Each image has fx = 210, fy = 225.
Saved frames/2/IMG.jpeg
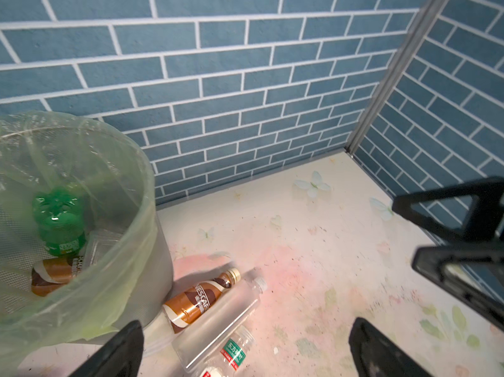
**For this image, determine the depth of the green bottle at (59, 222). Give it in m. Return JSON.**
{"result_m": 0.313}

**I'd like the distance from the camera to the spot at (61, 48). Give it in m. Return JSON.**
{"result_m": 0.304}

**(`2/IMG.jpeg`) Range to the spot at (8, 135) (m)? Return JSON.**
{"result_m": 0.280}

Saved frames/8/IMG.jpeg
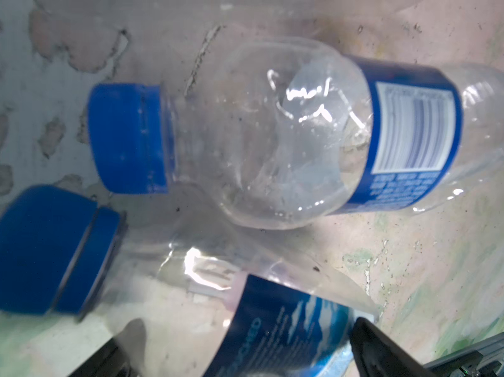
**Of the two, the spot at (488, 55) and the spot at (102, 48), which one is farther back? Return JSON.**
{"result": "spot at (488, 55)"}

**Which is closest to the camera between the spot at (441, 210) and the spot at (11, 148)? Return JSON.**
{"result": "spot at (11, 148)"}

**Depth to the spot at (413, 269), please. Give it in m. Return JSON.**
{"result_m": 0.209}

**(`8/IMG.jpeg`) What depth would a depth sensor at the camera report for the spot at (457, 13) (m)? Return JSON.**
{"result_m": 0.140}

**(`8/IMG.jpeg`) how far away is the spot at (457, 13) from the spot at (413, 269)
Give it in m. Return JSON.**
{"result_m": 0.190}

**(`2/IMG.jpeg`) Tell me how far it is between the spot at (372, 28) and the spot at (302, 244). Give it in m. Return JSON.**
{"result_m": 0.515}

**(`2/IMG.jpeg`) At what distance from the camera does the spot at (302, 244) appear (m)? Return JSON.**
{"result_m": 0.557}

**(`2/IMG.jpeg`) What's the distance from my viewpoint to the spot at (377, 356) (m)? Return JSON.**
{"result_m": 0.070}

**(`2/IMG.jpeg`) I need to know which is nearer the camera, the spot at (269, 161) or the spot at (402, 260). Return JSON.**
{"result": "spot at (402, 260)"}

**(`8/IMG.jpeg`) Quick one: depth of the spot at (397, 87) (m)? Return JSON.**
{"result_m": 0.066}

